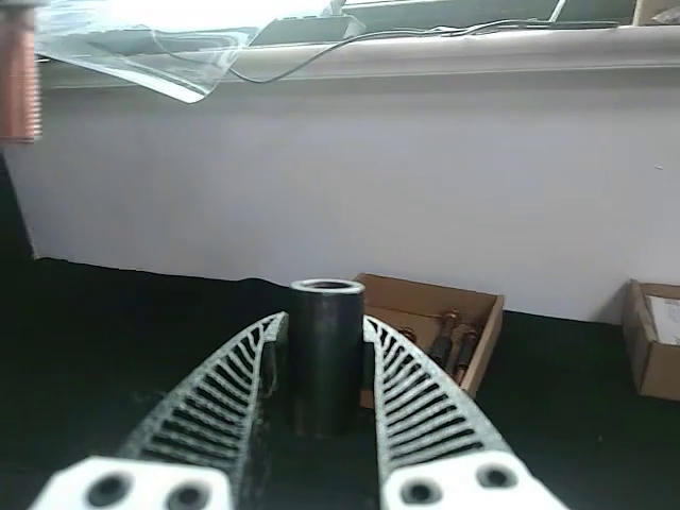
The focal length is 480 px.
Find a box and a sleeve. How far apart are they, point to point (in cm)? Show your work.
Box: at (473, 318), depth ≈ 50.3 cm
Sleeve: at (324, 355), depth ≈ 12.3 cm
Difference across the image ≈ 15.2 cm
Depth difference = 50.3 − 12.3 = 38.0 cm
Straight-line distance = √(difference across the image² + depth difference²) = √(15.2² + 38.0²) = 40.9 cm
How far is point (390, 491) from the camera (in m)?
0.076
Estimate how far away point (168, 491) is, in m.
0.073
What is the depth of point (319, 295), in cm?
12.1
